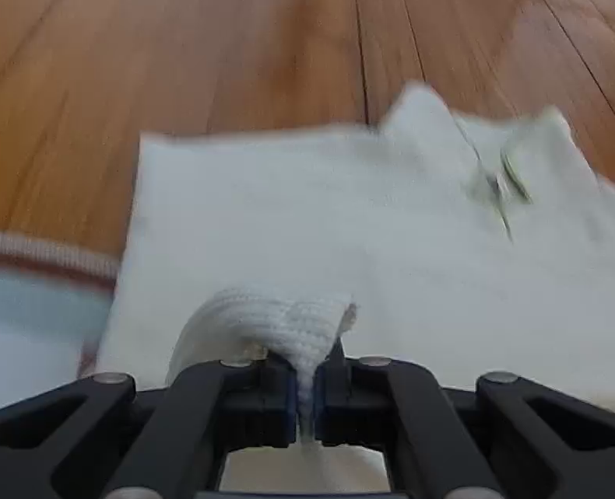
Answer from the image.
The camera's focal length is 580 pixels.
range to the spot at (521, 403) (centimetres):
9.2
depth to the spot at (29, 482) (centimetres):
6.5
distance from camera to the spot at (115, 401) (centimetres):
9.2
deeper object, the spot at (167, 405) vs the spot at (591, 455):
spot at (167, 405)
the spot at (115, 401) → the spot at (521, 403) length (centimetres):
6.9
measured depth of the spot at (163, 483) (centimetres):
7.0
